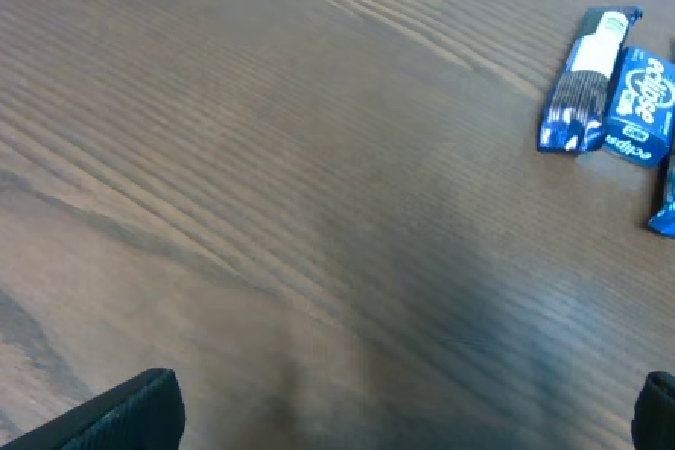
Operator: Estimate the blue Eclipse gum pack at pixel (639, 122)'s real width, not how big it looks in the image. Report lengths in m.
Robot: Roughly 0.036 m.
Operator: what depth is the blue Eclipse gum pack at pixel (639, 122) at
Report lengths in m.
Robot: Roughly 0.265 m.
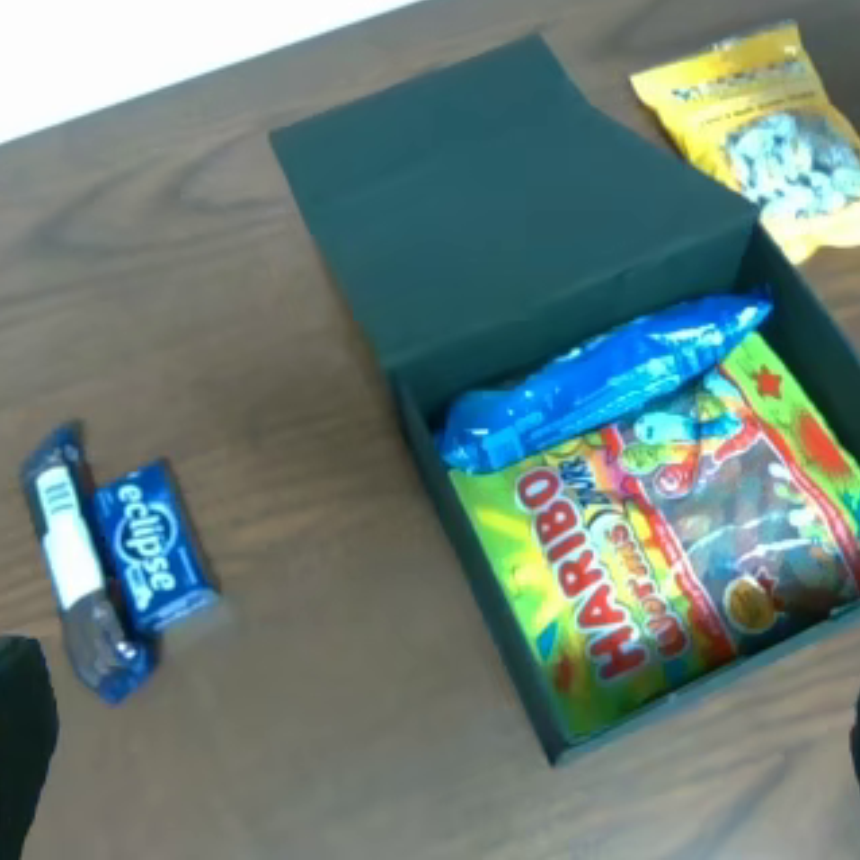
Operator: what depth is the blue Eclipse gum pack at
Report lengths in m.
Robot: Roughly 0.438 m.
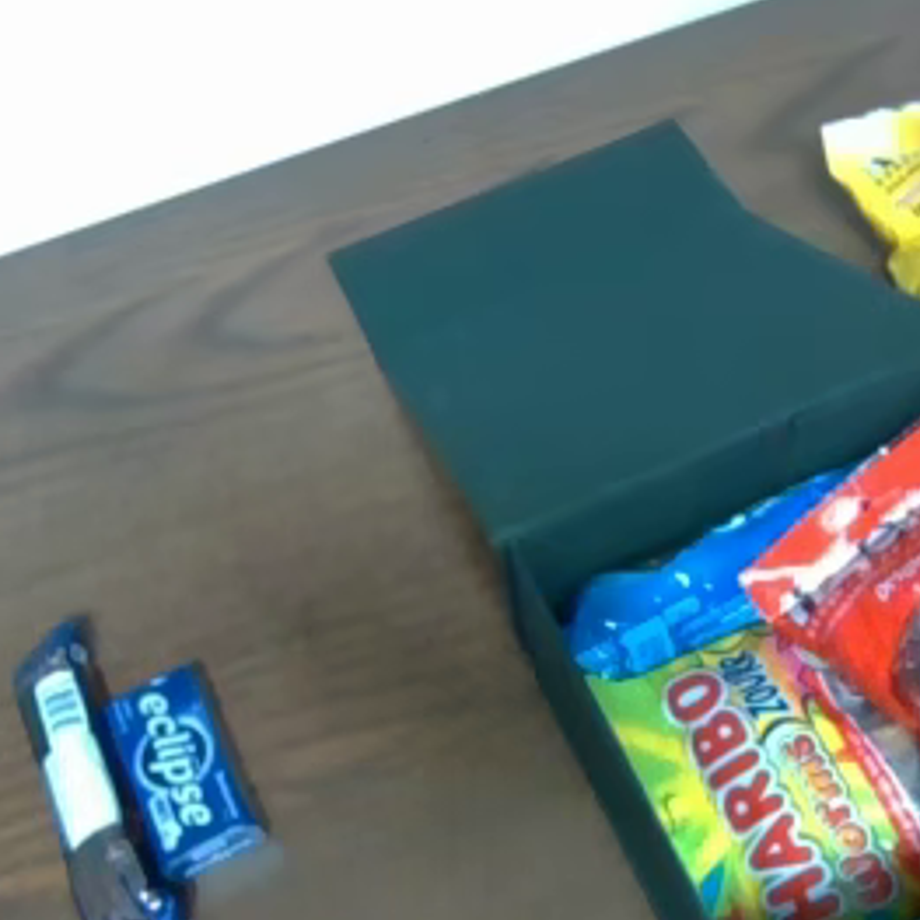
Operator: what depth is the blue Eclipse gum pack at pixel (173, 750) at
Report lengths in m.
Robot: Roughly 0.443 m.
